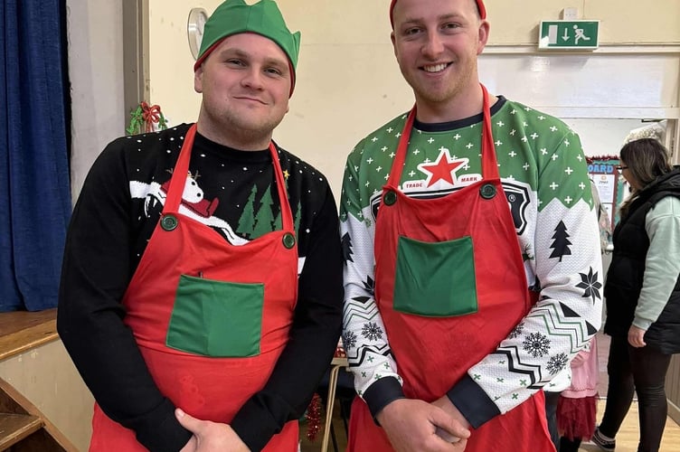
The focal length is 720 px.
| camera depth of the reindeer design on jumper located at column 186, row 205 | 1.35 m |
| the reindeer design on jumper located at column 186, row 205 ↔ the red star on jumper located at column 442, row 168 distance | 0.49 m |
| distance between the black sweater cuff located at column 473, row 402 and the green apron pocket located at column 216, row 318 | 0.49 m |
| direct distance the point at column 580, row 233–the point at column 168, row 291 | 0.75 m |
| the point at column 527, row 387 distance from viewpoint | 1.29 m |
